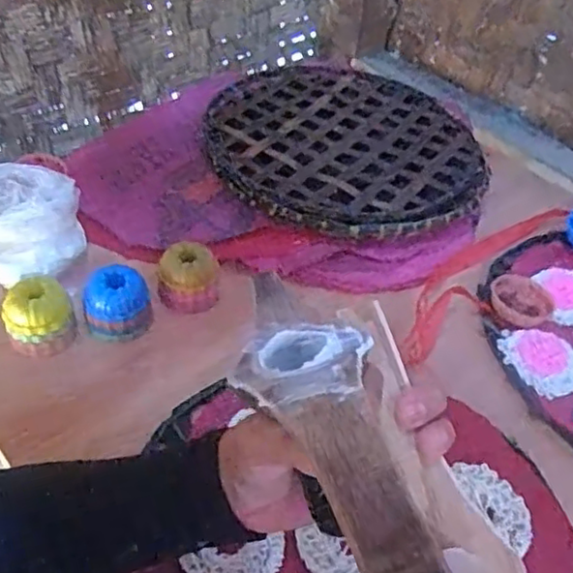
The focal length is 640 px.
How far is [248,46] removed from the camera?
44.10 inches

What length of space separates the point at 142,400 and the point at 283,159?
0.341 metres

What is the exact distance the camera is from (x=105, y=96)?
99.4cm

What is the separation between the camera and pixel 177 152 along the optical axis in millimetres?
799

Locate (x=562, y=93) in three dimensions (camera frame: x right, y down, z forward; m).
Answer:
(0.428, -0.301, 1.023)

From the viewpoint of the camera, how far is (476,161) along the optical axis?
2.640ft

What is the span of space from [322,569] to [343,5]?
3.239 ft

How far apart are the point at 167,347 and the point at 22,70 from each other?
1.767ft

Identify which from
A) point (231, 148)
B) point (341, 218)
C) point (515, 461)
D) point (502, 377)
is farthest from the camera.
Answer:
point (231, 148)

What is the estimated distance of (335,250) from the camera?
0.699 m

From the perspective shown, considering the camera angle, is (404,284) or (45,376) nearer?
(45,376)

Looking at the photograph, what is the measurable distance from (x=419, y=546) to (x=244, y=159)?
61.8cm

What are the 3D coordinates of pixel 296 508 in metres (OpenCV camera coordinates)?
(0.005, 0.119, 0.351)

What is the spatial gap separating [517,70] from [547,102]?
0.071 meters

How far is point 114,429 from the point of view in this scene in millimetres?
547

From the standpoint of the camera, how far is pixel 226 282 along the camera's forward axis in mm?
660

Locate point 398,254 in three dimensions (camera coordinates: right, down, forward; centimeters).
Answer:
(12.2, -3.6, 71.5)

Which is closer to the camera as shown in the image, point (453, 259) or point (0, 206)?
point (0, 206)

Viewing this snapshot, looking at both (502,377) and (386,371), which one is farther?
(502,377)

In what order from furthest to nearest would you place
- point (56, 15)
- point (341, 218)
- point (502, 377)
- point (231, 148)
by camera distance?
point (56, 15) → point (231, 148) → point (341, 218) → point (502, 377)

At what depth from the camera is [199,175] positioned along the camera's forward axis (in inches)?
29.39

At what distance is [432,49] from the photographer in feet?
3.760

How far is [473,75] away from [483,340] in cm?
62.5
